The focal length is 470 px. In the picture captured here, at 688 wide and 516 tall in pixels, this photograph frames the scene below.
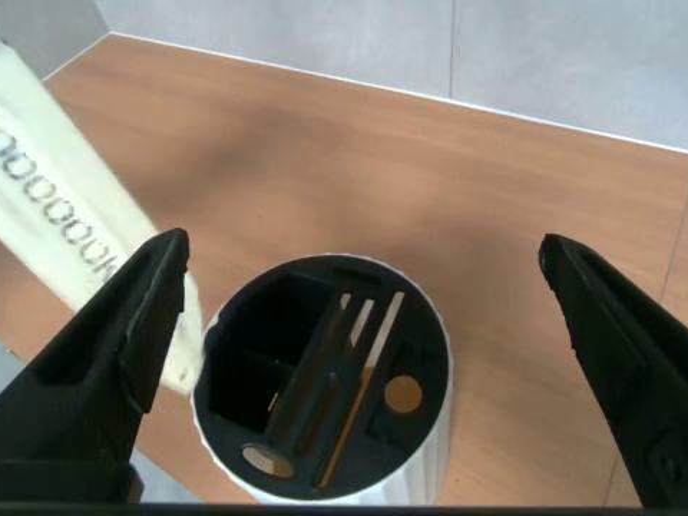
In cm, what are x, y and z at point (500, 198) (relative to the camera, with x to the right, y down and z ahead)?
(18.2, -7.0, 55.1)

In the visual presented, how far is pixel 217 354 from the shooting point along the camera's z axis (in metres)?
0.276

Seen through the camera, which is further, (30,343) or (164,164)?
(164,164)

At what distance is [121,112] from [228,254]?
420 millimetres

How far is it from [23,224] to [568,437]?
0.408 metres

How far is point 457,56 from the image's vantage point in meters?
0.620

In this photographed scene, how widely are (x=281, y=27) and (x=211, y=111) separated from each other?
0.173 metres

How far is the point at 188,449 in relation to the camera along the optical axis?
16.74 inches

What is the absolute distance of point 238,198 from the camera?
61.8cm

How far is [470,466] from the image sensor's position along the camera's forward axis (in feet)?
1.273

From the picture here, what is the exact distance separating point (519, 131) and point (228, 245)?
402 millimetres

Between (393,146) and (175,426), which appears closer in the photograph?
(175,426)

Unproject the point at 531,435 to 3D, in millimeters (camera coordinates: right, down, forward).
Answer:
(156, 148, 396)

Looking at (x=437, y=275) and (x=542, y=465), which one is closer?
(x=542, y=465)

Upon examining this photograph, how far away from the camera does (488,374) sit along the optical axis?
1.416 ft

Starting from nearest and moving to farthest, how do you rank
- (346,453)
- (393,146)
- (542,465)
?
(346,453) < (542,465) < (393,146)

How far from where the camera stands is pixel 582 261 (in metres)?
0.106

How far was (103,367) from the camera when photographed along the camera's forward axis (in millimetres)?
75

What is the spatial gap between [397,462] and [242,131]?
593 millimetres

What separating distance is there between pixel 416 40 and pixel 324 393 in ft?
1.779

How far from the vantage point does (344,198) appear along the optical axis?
59.0cm

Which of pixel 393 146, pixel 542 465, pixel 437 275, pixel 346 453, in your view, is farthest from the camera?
pixel 393 146

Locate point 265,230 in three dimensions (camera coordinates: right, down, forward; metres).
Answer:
(-0.097, -0.035, 0.576)
